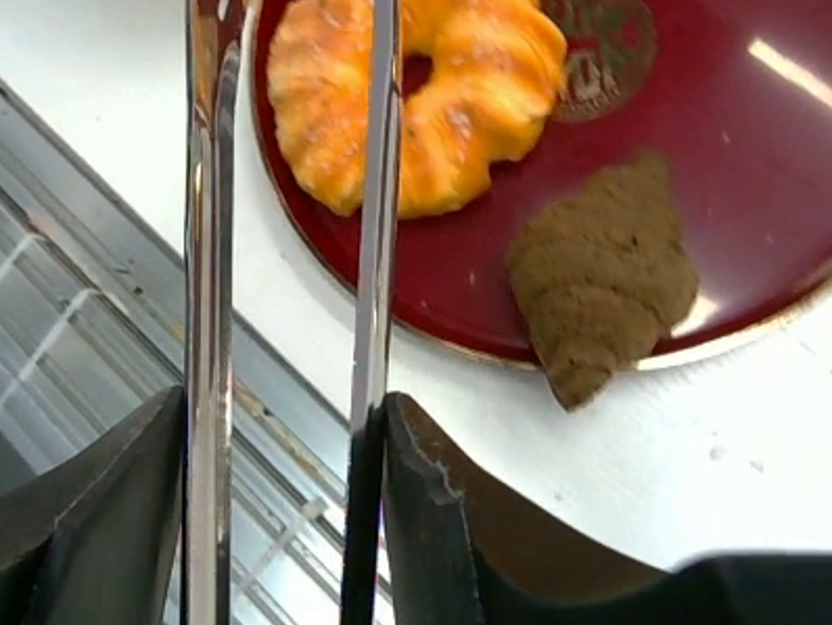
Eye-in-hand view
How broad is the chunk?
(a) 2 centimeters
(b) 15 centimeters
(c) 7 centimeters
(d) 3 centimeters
c
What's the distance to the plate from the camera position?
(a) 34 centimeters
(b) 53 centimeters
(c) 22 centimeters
a
